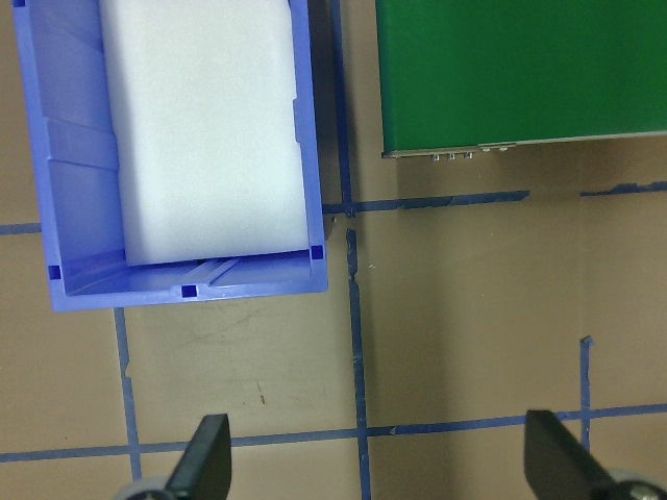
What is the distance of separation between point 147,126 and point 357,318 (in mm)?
272

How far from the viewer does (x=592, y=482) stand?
105mm

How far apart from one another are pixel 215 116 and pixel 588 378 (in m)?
0.459

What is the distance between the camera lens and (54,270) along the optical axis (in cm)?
34.8

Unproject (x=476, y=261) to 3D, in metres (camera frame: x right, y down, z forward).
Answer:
(0.142, 0.012, 0.491)

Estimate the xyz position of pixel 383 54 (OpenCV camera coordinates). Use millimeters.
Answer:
(38, -166, 408)

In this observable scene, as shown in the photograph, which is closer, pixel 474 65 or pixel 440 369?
pixel 474 65

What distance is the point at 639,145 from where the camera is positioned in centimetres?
48.0

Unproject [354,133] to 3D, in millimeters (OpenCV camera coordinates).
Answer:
(17, -115, 474)

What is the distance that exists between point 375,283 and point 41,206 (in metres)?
0.298

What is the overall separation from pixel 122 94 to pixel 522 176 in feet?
1.269

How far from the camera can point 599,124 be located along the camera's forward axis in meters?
0.408

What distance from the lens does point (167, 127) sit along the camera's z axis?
1.433ft

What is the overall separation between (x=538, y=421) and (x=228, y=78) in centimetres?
39.4

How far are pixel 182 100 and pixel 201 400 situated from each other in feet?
0.984

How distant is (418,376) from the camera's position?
50.3 centimetres

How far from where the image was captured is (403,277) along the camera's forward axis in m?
0.491

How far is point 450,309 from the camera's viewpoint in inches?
19.52

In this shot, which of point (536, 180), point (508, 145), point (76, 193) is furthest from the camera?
point (536, 180)

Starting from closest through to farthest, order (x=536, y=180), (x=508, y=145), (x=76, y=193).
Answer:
(x=76, y=193) → (x=508, y=145) → (x=536, y=180)

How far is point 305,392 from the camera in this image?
1.652 ft

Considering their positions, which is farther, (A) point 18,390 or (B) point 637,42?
(A) point 18,390

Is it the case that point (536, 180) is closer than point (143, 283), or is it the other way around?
point (143, 283)
